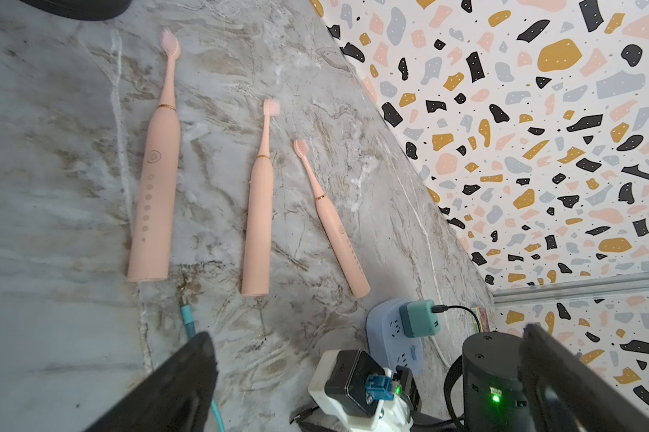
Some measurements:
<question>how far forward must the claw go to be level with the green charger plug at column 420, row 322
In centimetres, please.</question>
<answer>Around 22.0 centimetres.</answer>
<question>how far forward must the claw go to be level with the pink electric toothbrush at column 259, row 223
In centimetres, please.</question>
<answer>Around 18.4 centimetres.</answer>
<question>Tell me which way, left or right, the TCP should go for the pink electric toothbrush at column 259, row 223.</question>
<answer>Left.</answer>
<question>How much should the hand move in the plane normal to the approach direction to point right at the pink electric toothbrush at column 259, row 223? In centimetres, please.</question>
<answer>10.3 centimetres to the left, then 8.9 centimetres down.</answer>
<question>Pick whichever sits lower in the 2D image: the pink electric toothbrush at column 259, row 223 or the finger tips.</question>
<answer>The finger tips.</answer>
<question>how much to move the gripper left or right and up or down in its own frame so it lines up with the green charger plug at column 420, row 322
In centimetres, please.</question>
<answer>7.9 centimetres to the right, then 26.9 centimetres down.</answer>
